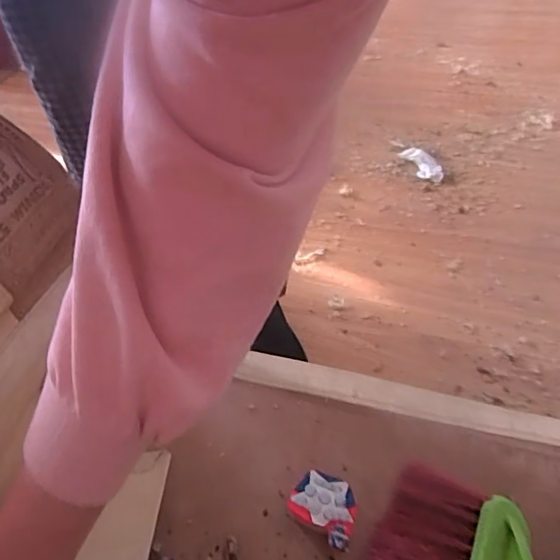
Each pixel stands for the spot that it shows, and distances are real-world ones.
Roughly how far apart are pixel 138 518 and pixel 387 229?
0.719m

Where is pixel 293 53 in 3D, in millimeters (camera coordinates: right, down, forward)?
(4, -96, 207)

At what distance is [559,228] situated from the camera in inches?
42.94

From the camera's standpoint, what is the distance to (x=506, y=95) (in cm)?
143.9

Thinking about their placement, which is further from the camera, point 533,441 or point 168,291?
point 533,441

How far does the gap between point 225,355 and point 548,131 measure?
1.300m

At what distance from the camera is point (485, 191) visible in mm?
1132

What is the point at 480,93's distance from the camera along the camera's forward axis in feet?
4.785

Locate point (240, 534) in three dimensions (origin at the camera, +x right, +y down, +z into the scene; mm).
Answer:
(-44, 240, 505)

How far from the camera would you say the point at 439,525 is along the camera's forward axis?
468 millimetres

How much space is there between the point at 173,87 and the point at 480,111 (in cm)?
137.8

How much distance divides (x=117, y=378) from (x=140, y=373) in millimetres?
13

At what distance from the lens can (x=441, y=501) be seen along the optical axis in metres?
0.493

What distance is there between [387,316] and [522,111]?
0.840 meters

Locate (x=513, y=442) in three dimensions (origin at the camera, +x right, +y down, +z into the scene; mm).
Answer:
(232, 162, 577)

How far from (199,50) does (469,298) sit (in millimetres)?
805

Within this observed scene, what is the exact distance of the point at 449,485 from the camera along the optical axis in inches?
20.01

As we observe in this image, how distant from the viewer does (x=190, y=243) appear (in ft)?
0.830

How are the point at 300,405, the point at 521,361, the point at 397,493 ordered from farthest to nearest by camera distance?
the point at 521,361 > the point at 300,405 > the point at 397,493

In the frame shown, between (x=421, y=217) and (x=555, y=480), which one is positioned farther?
(x=421, y=217)

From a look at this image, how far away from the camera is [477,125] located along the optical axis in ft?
4.438

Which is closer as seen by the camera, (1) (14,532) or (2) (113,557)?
(1) (14,532)

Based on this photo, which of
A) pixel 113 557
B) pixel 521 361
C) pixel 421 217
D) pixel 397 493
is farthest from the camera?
pixel 421 217
